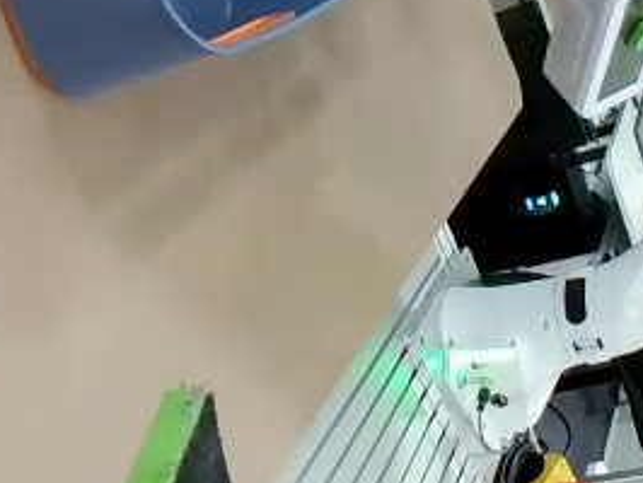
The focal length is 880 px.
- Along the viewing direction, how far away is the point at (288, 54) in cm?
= 62.0
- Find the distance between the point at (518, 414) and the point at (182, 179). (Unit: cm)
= 65.6
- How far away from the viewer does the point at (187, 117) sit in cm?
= 50.7
